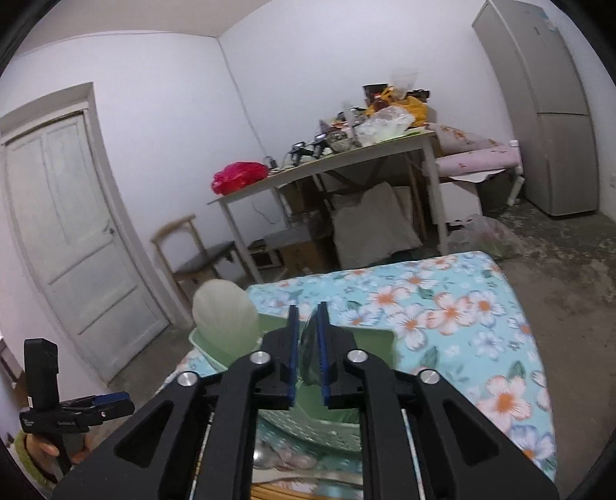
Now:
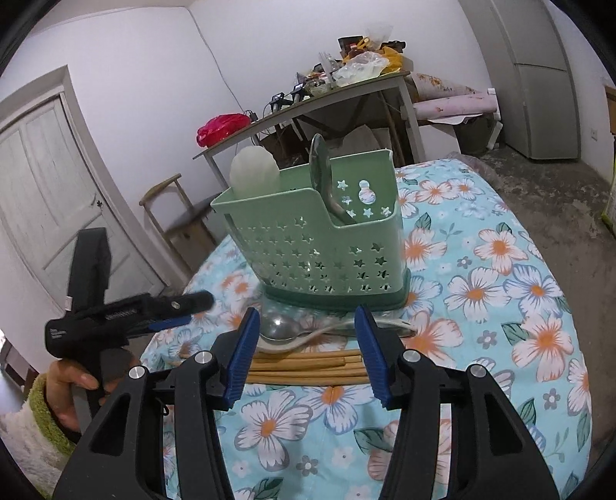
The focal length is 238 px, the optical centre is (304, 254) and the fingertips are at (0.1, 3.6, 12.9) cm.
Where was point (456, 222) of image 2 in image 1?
[466, 364]
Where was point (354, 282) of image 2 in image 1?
[332, 442]
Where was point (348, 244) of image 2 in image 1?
[324, 428]
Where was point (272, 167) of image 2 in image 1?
[250, 308]
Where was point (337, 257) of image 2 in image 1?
[315, 429]
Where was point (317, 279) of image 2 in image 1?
[296, 430]
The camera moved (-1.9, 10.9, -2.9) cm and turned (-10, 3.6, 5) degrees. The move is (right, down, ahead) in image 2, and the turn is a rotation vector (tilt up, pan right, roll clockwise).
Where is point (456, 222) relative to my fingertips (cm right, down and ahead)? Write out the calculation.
Same point in image 1: (466, 364)
Lens distortion: too large to triangulate
Depth by eye ≈ 25.5 cm
Right of the camera ≈ 19.3 cm
Down from the camera ≈ -4.1 cm
Offset = (right, down, depth) - fingertips = (19.3, -4.1, 25.5) - (0.1, 3.6, 12.9) = (19.2, -7.7, 12.6) cm
Would closing now pinch that exact spot? no
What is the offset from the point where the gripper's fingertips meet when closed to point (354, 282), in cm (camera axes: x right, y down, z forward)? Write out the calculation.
Same point in image 1: (332, 442)
Lens distortion: too large to triangulate
Depth by eye ≈ 21.8 cm
Right of the camera = (x - centre x) · depth / focal length = (354 - 304) · 21.8 / 238 = 4.6 cm
Down from the camera = (y - centre y) · depth / focal length = (282 - 254) · 21.8 / 238 = 2.6 cm
Offset = (right, down, depth) - fingertips = (4.6, 2.6, 21.8) - (0.1, 3.6, 12.9) = (4.5, -1.0, 8.9) cm
Would closing now pinch that exact spot? no
